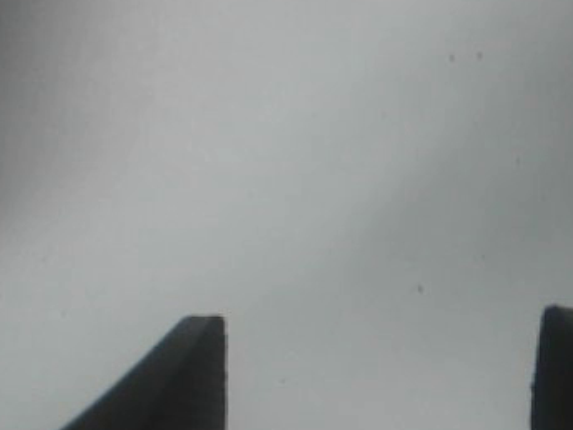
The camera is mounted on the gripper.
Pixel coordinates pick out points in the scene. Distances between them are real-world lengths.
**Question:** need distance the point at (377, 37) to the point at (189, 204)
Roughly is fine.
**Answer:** About 3 inches

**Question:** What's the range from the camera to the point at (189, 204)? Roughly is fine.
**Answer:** About 10 inches

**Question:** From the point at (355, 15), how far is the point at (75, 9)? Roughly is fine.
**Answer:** About 3 inches

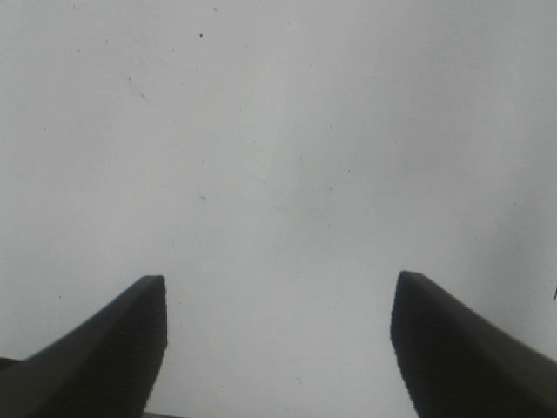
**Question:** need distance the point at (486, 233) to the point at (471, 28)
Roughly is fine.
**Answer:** About 6 inches

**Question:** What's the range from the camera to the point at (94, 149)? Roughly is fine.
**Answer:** About 12 inches

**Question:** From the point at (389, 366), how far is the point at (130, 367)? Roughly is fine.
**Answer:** About 11 inches

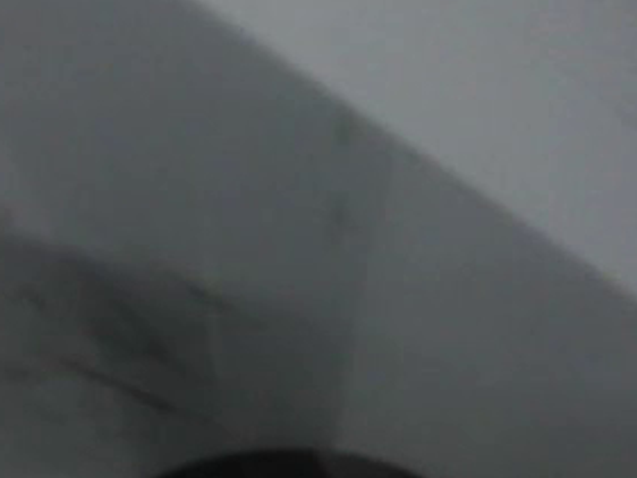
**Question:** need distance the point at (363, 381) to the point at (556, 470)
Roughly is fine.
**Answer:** About 1 inch

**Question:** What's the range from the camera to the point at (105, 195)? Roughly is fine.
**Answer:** About 3 inches

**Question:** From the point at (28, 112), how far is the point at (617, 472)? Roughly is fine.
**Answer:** About 3 inches

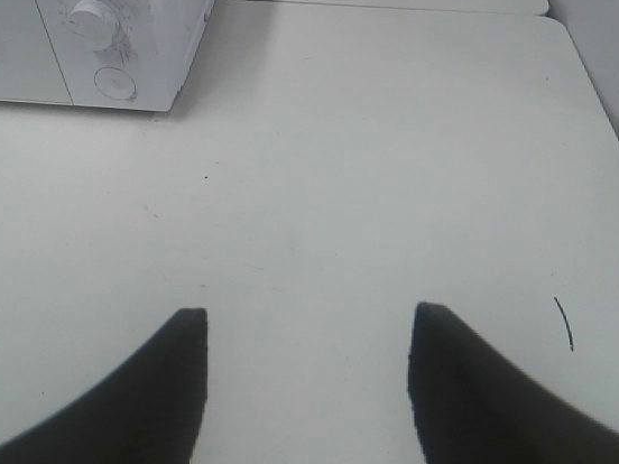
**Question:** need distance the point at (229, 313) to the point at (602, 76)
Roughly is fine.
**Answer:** About 18 inches

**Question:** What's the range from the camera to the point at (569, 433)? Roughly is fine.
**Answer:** About 3 inches

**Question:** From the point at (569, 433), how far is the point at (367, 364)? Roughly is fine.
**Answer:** About 13 inches

